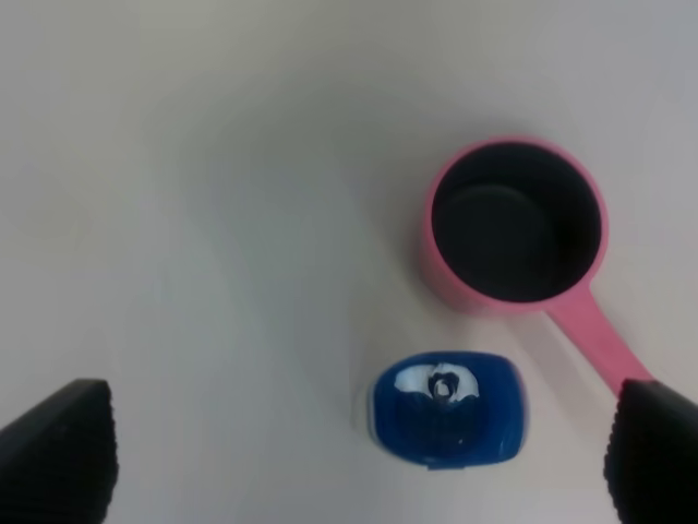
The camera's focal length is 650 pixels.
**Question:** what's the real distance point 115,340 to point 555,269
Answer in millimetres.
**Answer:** 231 mm

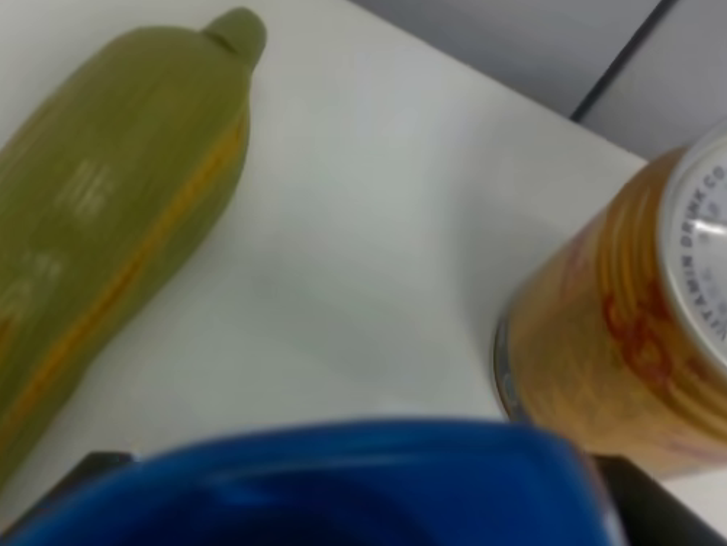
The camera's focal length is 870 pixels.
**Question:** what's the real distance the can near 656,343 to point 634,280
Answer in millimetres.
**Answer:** 12 mm

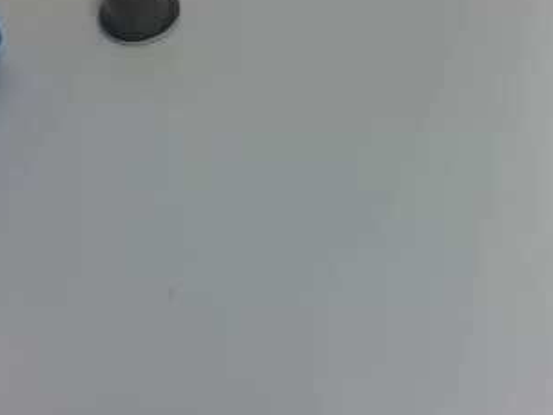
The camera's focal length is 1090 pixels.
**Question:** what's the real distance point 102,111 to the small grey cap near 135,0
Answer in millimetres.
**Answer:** 50 mm

